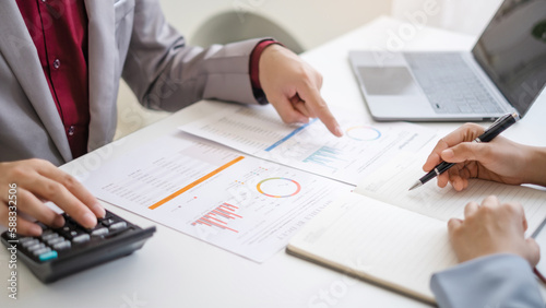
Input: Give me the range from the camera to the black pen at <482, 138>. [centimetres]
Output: 82.2 centimetres.
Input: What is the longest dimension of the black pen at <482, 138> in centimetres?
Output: 13.4 centimetres.
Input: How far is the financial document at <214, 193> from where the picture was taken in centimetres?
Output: 81.4 centimetres.
